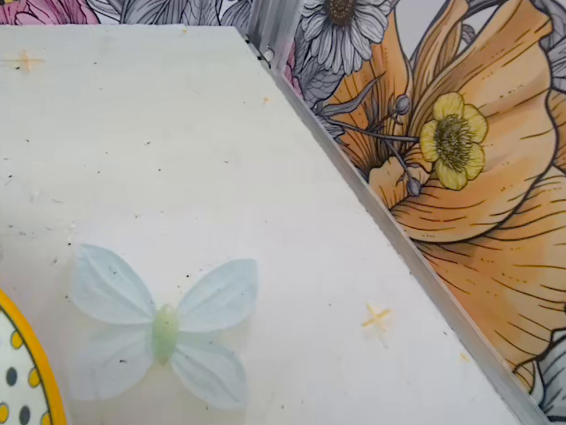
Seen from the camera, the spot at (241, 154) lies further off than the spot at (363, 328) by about 6.7 centimeters.
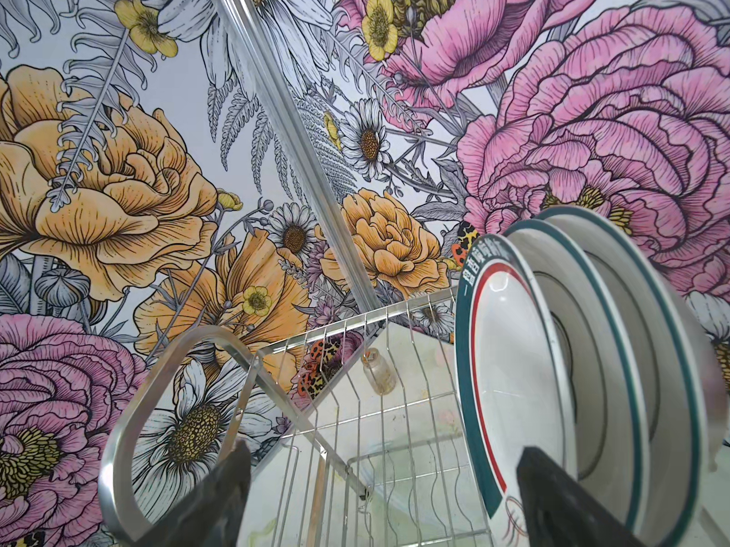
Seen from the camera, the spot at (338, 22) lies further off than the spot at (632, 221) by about 11.3 centimeters.
